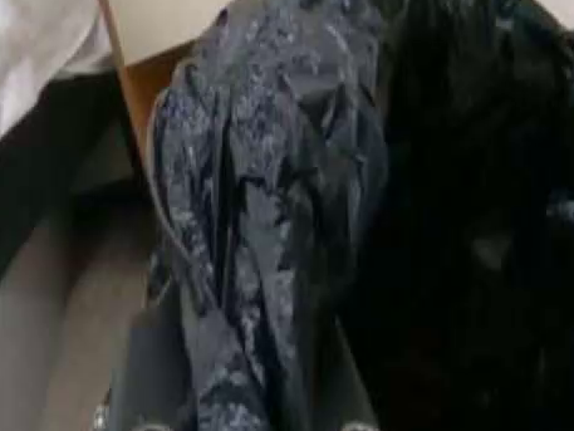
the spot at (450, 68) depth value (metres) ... 0.17
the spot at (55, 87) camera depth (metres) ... 0.94
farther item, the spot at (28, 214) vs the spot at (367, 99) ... spot at (28, 214)
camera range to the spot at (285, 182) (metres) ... 0.11
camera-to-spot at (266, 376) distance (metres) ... 0.10
